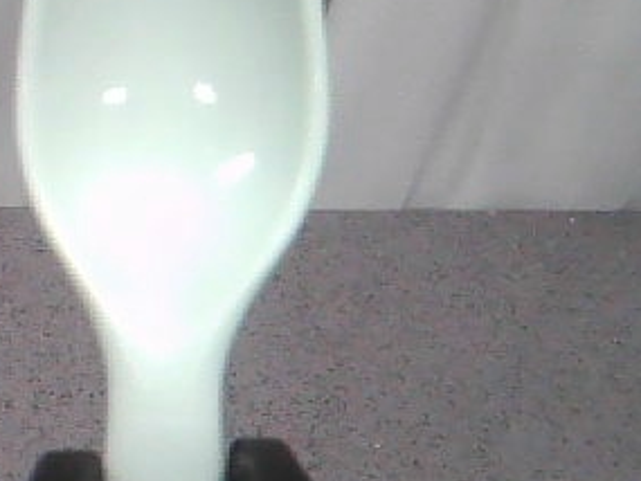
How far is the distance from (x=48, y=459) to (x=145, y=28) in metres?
0.06

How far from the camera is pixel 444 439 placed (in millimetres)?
623

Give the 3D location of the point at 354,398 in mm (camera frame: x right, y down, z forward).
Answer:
(19, 89, 628)

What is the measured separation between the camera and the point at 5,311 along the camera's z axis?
0.61 metres

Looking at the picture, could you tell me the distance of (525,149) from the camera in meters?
0.80

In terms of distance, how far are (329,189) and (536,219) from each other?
0.16 meters

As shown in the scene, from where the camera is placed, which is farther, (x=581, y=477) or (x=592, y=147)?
(x=592, y=147)

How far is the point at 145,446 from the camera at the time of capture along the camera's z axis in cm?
13.1

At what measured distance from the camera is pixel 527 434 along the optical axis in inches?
25.32

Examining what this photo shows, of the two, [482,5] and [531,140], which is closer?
[482,5]

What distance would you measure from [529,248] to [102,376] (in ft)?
1.07

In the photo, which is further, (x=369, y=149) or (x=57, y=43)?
(x=369, y=149)

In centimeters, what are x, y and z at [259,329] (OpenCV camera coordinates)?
(-3.5, 5.3, 64.9)

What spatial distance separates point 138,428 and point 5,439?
0.44 metres

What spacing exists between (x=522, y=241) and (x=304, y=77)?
0.66 m

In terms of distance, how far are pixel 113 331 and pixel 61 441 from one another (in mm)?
442

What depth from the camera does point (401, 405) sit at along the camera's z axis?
0.64m

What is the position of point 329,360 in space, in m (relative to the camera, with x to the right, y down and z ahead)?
(0.005, 0.070, 0.647)

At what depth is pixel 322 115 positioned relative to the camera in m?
0.14

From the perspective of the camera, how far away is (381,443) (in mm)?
608

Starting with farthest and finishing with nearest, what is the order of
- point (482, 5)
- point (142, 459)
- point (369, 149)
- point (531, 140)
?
1. point (531, 140)
2. point (369, 149)
3. point (482, 5)
4. point (142, 459)

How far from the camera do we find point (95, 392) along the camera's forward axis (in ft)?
1.90

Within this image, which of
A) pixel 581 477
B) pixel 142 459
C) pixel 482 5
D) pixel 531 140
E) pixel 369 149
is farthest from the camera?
pixel 531 140
